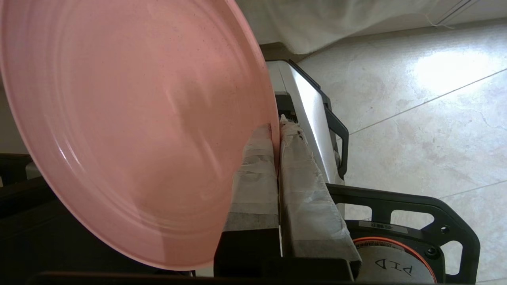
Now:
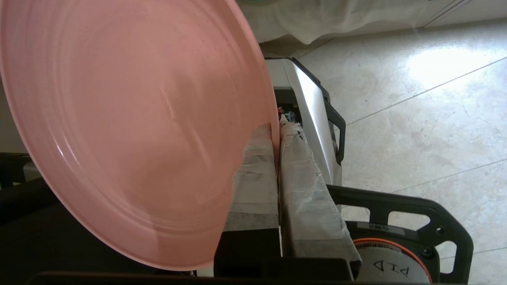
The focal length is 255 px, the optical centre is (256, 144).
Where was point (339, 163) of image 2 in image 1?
[341, 176]
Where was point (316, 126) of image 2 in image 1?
[316, 135]
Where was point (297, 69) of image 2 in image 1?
[294, 73]
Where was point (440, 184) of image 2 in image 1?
[456, 200]
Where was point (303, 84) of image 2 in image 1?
[301, 90]
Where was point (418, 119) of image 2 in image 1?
[430, 128]
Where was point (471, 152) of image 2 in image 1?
[491, 165]
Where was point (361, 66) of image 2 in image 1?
[365, 70]
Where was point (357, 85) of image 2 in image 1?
[362, 90]
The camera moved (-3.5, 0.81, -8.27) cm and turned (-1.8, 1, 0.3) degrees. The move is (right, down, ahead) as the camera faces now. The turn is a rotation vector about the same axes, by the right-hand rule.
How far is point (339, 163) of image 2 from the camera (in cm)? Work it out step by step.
In image 1: (341, 176)
Lens distortion: small
Corrected for the turn = (341, 176) rotated by (1.8, -1, -0.3) degrees = (336, 167)
Parallax in y = 167 - 163 = 4 px, too small to triangulate
Estimated depth ≈ 87.1 cm
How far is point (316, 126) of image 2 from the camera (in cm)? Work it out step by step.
In image 1: (316, 135)
Lens distortion: small
Corrected for the turn = (316, 135) rotated by (1.8, -1, -0.3) degrees = (311, 127)
Parallax in x = 311 - 316 = -5 px, too small to triangulate
Estimated depth ≈ 76.7 cm
